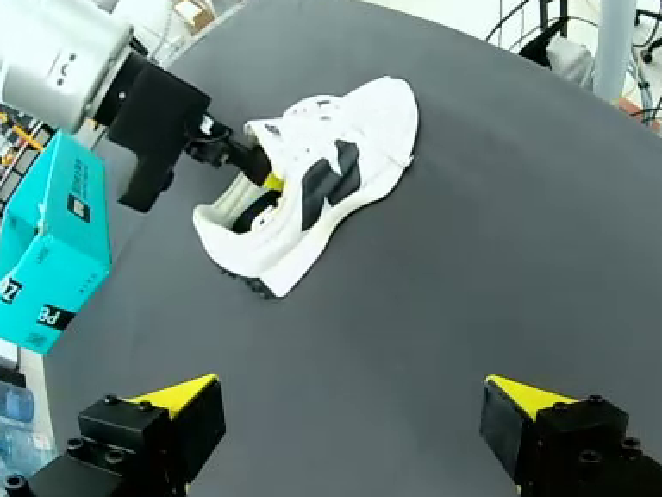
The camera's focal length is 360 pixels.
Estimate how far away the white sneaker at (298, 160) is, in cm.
36.6
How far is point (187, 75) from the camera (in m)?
0.77
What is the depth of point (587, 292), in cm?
27.1
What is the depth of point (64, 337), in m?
0.51
